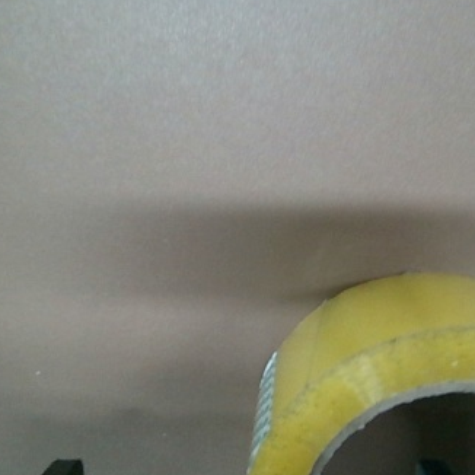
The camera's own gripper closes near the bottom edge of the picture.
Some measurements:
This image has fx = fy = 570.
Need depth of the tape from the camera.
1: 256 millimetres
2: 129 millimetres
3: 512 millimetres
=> 2
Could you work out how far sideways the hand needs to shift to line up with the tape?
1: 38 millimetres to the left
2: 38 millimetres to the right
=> 2
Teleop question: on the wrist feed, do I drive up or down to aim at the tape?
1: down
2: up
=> 2
